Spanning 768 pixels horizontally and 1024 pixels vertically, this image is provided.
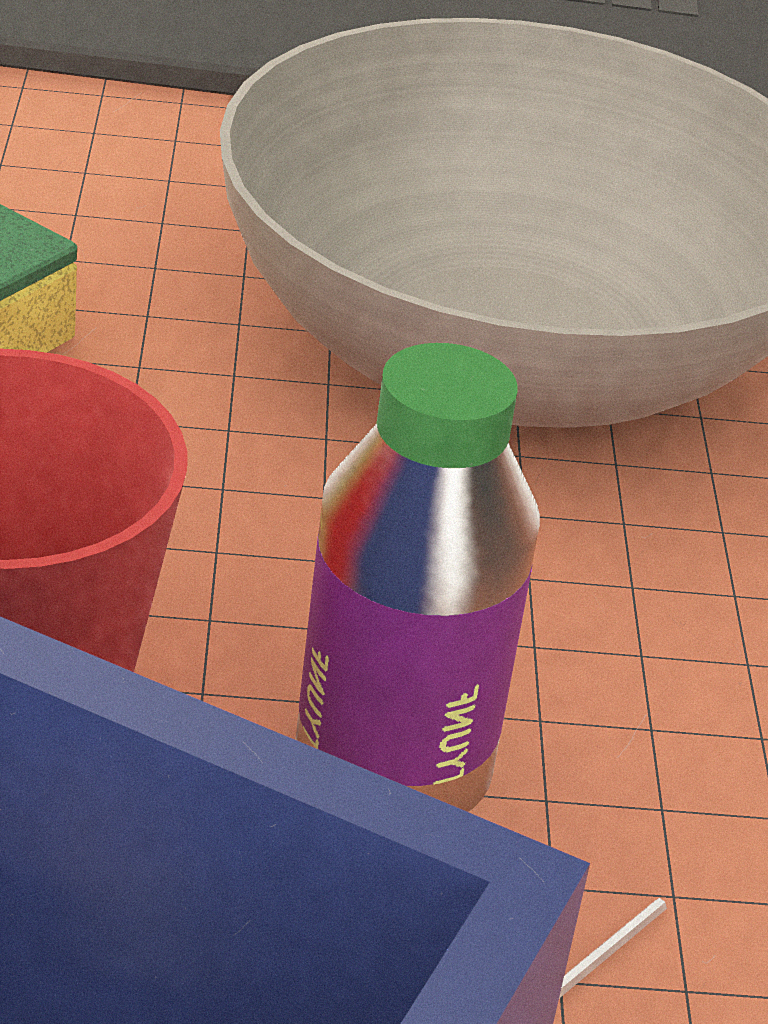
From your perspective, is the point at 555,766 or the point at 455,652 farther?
the point at 555,766

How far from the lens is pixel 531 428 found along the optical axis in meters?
0.69

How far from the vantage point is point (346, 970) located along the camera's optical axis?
40.0 cm

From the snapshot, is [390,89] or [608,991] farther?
[390,89]

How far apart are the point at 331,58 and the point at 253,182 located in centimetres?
6.0

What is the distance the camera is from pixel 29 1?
85.7cm

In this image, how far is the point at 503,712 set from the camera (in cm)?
54.6

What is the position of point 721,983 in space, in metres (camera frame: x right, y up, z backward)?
(0.078, -0.108, -0.519)

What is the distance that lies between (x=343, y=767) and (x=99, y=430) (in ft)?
0.60

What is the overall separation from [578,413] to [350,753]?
0.15 m

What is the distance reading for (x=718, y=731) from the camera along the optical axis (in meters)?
0.59

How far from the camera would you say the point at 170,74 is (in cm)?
83.4

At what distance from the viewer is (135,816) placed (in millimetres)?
403

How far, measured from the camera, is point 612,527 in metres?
0.65

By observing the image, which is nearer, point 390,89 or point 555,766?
point 555,766

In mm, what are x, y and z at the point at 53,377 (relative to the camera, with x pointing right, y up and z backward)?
(-80, 33, -547)

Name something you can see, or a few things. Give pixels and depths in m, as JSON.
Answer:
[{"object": "bowl", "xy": [512, 208], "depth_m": 0.767}]

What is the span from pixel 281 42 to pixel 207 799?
51.3 centimetres
